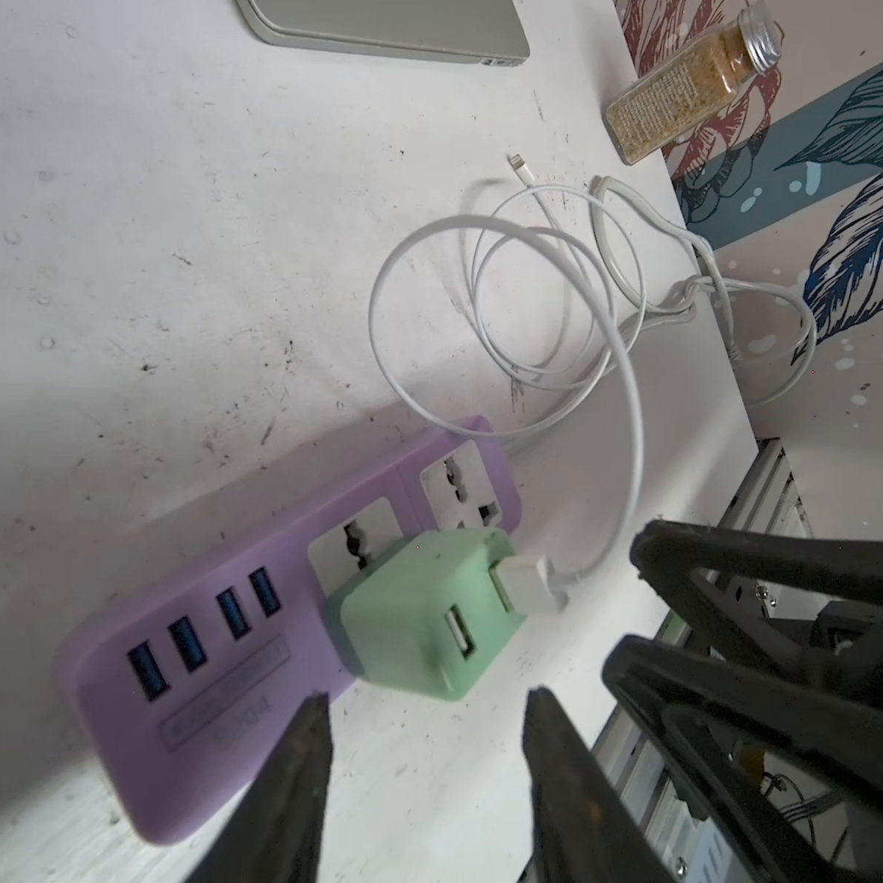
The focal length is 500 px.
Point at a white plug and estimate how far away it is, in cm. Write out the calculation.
Location: (522, 575)
Endpoints: (514, 556), (541, 612)
Size in the image = √((541 - 514)² + (612 - 556)²) = 62 px
True size ≈ 1.5 cm
Distance from the camera = focal length · true size / size in the image = 500 · 1.5 / 62 = 12.1 cm
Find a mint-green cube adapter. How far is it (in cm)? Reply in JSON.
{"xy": [428, 623], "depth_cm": 11.6}
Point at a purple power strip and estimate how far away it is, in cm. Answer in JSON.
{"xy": [188, 672], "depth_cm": 12.0}
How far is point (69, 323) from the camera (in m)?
0.143
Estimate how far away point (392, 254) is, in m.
0.230
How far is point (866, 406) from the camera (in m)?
0.511
